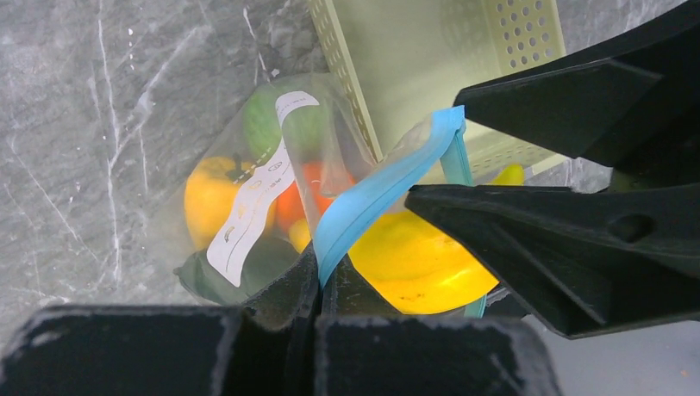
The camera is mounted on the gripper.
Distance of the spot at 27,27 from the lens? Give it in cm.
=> Roughly 29.9 centimeters.
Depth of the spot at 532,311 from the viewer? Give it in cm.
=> Roughly 14.2 centimeters.
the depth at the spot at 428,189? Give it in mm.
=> Roughly 144 millimeters.
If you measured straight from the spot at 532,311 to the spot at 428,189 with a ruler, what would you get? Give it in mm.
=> Roughly 61 millimeters.
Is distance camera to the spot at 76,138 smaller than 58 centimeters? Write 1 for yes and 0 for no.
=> 1
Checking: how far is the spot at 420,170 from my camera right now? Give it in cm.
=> Roughly 14.1 centimeters.
